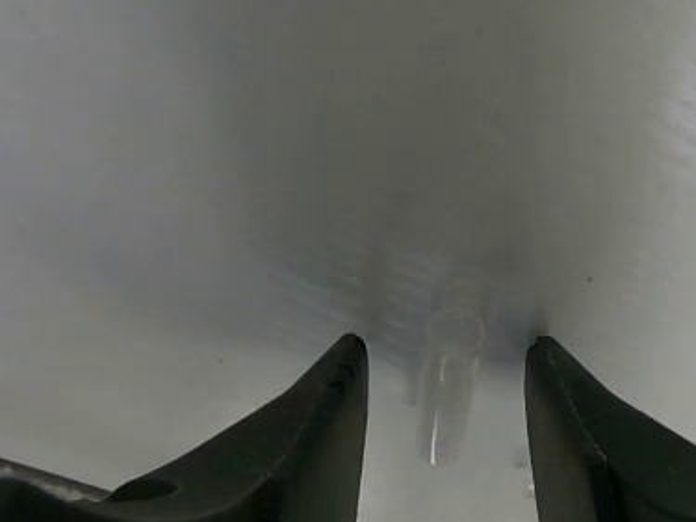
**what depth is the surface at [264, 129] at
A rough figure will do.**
12 centimeters.

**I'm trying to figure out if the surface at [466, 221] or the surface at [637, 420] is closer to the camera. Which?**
The surface at [637, 420].

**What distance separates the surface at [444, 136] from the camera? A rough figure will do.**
11 centimeters.

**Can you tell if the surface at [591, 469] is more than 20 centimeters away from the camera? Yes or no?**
No.

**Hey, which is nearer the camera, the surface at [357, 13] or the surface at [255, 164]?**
The surface at [357, 13].

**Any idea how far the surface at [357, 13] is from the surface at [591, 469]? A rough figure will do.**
7 centimeters.

